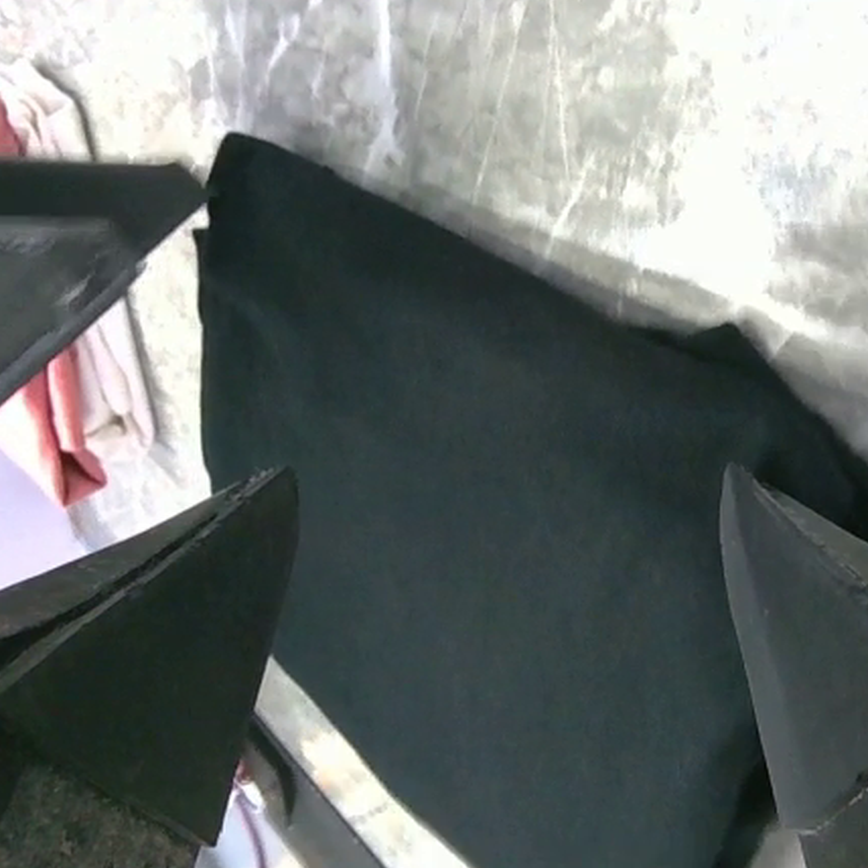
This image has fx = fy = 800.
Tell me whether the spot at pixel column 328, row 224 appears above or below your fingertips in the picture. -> above
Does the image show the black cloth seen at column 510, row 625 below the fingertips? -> yes
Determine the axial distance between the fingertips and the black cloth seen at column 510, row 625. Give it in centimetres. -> 1.3 cm
